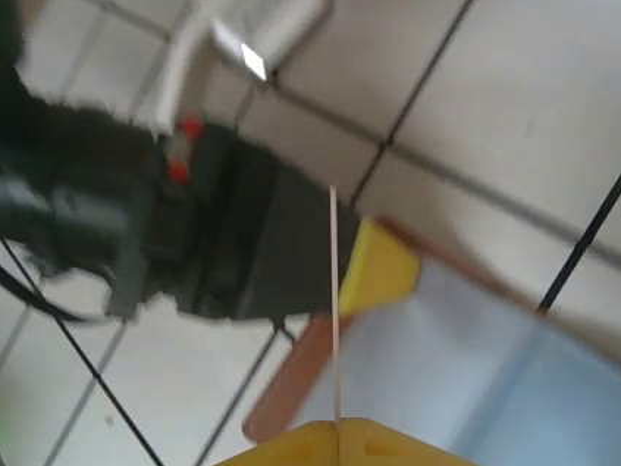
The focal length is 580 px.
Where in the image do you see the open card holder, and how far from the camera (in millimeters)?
(563, 394), 197 millimeters

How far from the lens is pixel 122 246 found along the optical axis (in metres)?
0.17

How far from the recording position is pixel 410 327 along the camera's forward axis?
9.38 inches

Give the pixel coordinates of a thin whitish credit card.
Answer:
(336, 327)

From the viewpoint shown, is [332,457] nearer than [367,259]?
Yes

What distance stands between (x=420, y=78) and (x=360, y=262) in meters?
0.11

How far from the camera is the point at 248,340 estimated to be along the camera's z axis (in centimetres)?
28.9

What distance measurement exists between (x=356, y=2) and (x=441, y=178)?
0.12m

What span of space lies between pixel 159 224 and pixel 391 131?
0.440 feet

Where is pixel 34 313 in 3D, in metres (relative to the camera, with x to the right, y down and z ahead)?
(-0.194, 0.057, 0.411)

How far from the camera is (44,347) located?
1.291 ft

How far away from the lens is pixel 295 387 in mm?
249

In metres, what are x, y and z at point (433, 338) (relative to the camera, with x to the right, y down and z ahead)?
(0.050, 0.042, 0.231)

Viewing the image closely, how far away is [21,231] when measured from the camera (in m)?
0.20

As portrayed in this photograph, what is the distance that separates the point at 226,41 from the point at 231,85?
0.503 ft

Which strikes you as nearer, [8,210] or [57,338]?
[8,210]

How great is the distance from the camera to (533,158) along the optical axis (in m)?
0.23

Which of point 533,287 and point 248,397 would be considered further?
point 248,397

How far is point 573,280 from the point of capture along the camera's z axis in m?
0.20
